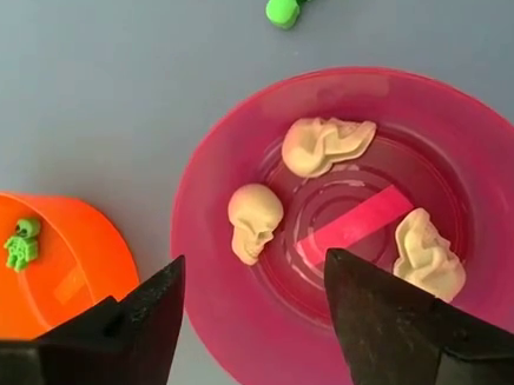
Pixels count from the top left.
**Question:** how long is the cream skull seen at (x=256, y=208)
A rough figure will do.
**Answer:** Approx. 31 millimeters

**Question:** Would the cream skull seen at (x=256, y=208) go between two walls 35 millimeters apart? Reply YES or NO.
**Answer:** YES

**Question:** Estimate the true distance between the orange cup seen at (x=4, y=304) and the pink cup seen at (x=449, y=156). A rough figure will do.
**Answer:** Approx. 251 millimeters

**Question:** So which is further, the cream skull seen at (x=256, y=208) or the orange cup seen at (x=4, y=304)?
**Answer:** The orange cup

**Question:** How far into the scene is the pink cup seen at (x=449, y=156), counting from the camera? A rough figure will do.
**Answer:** Approx. 132 millimeters

